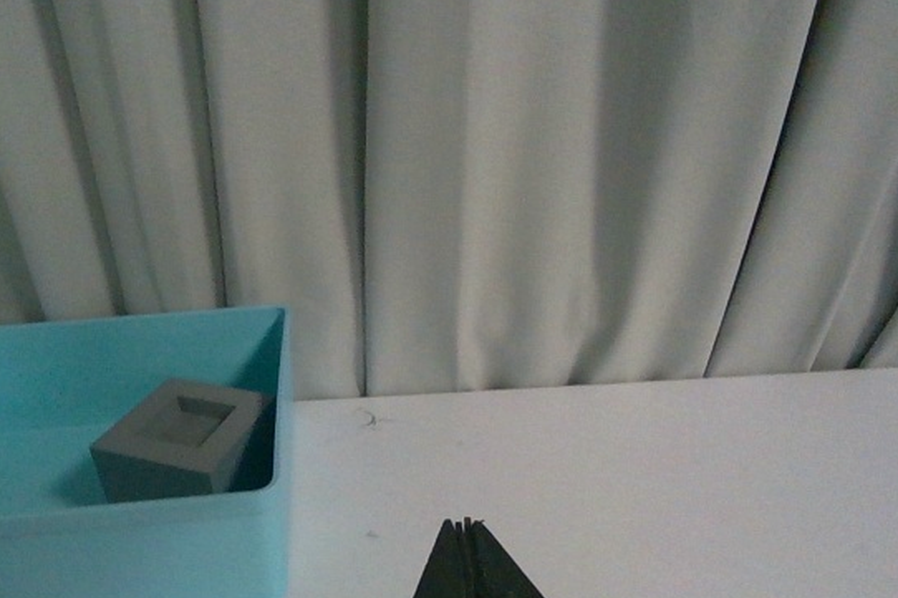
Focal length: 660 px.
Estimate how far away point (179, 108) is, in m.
0.460
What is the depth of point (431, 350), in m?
0.590
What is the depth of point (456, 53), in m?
0.437
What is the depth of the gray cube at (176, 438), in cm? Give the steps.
True span: about 10.4 cm
Edges: (92, 446), (256, 431)
Apparent span = sqrt((256 - 92)^2 + (446 - 431)^2) = 165 px
Distance from the camera = focal length * true span / apparent span = 660 * 10.4 / 165 = 41.6 cm
